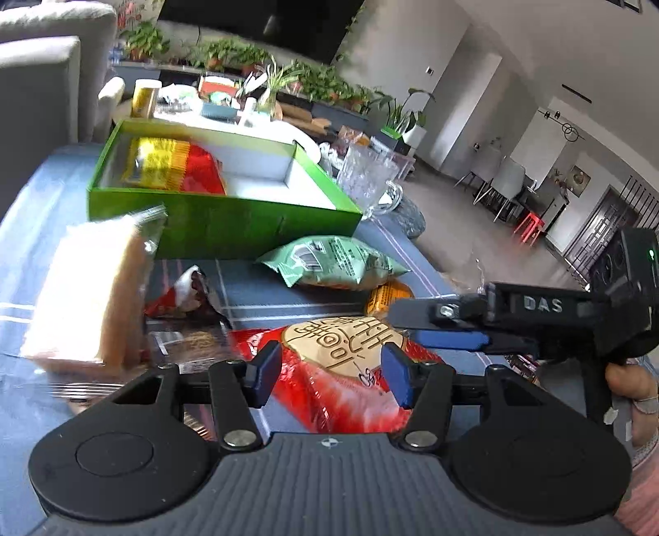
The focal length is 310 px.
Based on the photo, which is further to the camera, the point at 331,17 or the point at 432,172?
the point at 432,172

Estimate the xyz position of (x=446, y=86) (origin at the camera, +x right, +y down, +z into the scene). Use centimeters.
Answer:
(156.3, -252.9, 334.6)

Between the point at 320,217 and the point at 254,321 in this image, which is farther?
the point at 320,217

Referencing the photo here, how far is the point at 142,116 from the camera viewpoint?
0.716 meters

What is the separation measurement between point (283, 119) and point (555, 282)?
379.7 cm

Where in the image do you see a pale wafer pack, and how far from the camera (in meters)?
(91, 289), 0.142 meters

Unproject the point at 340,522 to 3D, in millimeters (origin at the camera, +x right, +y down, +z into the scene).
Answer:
(2, 39, 38)

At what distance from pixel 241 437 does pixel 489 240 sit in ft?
11.260

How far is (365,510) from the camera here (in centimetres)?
4.0

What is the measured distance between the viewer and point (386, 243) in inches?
18.24

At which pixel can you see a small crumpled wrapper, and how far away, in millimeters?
(190, 293), 197 millimeters

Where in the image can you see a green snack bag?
[334, 266]

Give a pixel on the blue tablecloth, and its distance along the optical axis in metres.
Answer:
(288, 295), 0.290 metres

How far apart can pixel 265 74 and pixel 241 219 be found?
1.179 m

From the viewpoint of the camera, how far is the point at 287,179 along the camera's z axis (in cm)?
47.2

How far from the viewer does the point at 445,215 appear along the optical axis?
2899mm

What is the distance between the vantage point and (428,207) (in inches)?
110.83

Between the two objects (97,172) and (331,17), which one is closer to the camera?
(97,172)

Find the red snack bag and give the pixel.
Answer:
[342, 371]

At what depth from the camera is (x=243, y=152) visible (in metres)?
0.417

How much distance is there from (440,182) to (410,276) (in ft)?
13.347

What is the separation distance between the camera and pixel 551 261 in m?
4.064

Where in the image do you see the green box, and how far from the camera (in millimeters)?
[223, 223], 259 millimeters
